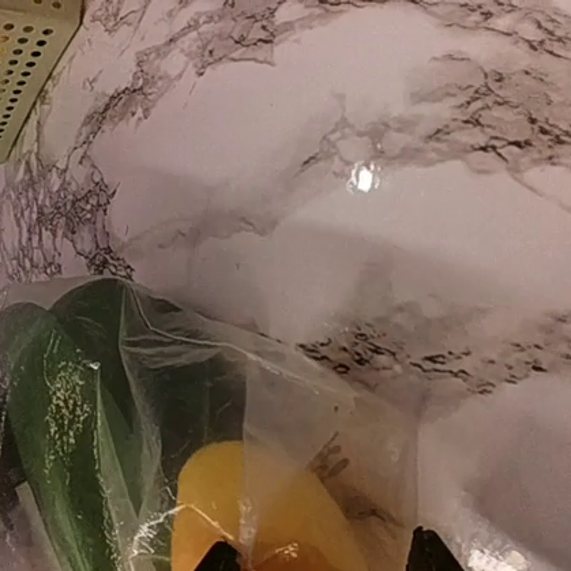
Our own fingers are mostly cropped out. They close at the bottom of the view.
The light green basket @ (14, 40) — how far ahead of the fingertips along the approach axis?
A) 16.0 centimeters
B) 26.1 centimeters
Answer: B)
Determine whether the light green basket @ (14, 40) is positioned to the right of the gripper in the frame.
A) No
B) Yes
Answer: A)
